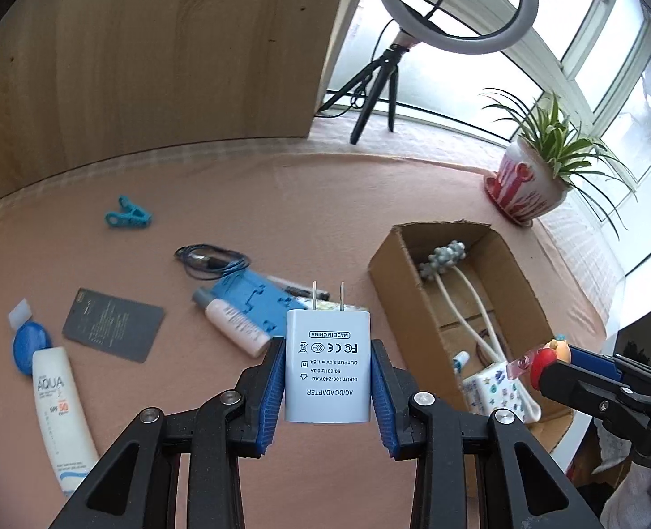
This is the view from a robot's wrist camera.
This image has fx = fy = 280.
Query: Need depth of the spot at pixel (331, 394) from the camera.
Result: Around 97 mm.
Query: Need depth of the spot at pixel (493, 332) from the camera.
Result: Around 260 mm.
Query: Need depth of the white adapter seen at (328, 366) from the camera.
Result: Around 100 mm.
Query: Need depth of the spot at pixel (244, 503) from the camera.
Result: Around 135 mm.
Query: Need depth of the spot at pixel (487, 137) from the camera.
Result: Around 754 mm.
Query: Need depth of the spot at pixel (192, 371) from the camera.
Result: Around 182 mm.
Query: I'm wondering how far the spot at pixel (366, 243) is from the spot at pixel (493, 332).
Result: I'd say 178 mm.
